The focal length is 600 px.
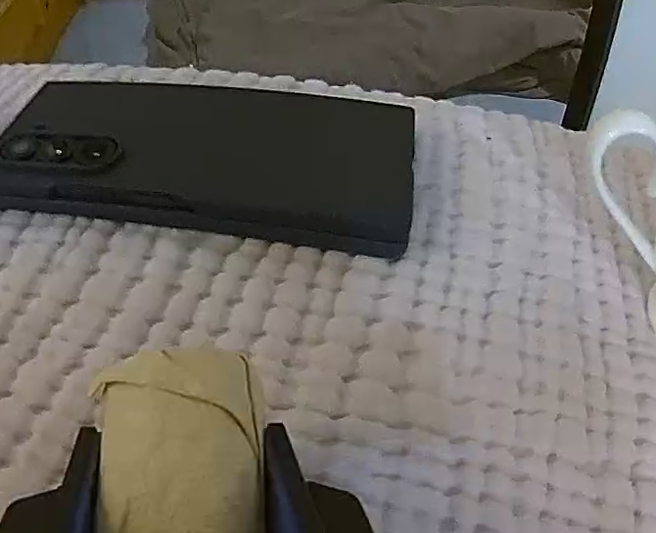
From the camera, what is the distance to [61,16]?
1.106m

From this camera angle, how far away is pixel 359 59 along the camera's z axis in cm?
97.8

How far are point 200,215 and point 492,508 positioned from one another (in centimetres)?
12.4

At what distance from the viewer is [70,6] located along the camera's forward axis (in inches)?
45.93

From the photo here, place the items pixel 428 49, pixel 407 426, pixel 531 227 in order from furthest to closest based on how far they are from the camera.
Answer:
pixel 428 49
pixel 531 227
pixel 407 426

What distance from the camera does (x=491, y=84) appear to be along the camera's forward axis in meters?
1.014

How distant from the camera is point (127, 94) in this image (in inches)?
8.91

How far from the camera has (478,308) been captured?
0.600ft

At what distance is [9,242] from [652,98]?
2.080 ft

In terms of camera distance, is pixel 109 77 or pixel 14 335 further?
pixel 109 77

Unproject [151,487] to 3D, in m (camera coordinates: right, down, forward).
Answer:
(-0.029, 0.038, 0.094)

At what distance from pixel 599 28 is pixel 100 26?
3.238 ft

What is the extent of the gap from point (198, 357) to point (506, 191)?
14.9 cm

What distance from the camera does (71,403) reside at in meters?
0.150

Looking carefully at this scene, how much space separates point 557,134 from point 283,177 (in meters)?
0.133

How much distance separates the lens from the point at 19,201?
0.643ft

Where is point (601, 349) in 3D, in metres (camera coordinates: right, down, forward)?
(0.087, 0.024, 0.176)

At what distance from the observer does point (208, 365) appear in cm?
11.0

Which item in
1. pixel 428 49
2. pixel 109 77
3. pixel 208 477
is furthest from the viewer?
pixel 428 49

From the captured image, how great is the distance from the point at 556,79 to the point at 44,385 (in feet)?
3.472

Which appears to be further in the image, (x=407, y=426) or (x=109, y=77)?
(x=109, y=77)

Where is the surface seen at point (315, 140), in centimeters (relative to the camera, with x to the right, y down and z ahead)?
(-0.3, -4.4, 21.0)

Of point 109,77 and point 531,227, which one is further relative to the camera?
point 109,77
